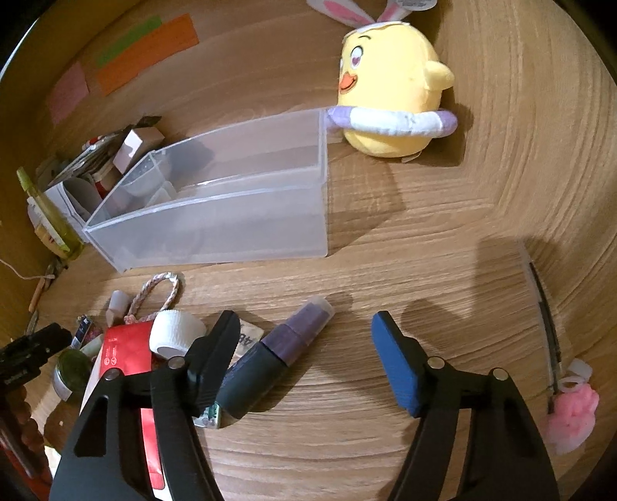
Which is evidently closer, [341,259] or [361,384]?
[361,384]

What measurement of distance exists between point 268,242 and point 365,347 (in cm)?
10.2

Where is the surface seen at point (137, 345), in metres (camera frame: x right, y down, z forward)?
(-0.119, 0.064, 0.132)

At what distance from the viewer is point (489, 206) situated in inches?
7.45

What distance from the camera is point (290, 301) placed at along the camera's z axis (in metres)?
0.169

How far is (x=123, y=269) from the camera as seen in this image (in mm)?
230

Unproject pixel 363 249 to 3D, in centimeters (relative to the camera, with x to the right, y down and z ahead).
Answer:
(4.8, -0.5, 18.7)

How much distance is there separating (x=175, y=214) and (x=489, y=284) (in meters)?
0.242

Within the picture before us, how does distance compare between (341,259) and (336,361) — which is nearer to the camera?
(336,361)

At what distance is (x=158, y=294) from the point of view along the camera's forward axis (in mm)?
197

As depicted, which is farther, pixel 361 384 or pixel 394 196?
pixel 394 196

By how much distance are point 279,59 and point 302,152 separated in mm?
166

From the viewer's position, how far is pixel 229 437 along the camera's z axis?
110 mm

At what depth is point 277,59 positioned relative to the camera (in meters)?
0.261

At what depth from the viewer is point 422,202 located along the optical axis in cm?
20.9

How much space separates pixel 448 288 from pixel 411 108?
6.62 inches

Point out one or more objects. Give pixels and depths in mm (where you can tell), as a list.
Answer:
- clear plastic bin (216,216)
- red box (123,355): 126 mm
- white tape roll (176,333): 128 mm
- pink fluffy charm (571,416)
- purple-capped bottle (278,358): 122 mm
- yellow chick plush (390,89): 176 mm

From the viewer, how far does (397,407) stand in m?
0.108
